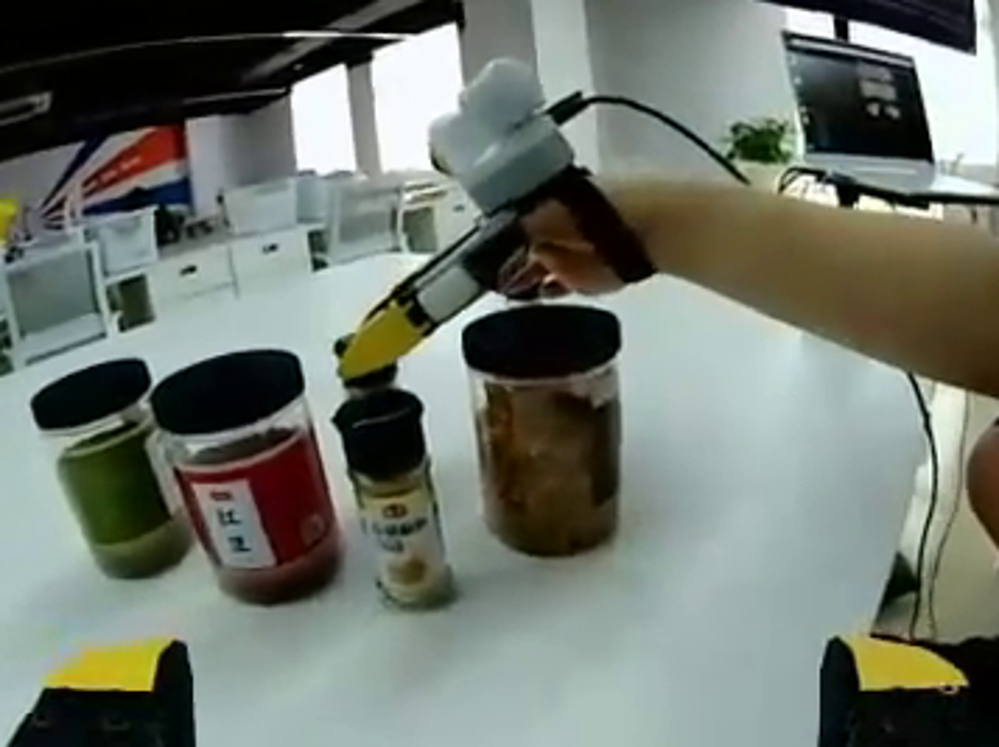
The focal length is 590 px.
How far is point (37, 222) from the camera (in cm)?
563.1
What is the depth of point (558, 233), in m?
0.330
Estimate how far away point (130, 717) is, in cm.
6.9
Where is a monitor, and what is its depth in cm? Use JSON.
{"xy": [860, 104], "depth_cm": 83.2}
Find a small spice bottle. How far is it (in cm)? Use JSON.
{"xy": [381, 423], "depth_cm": 25.2}
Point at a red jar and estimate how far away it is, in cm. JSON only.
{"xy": [239, 432], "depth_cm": 25.6}
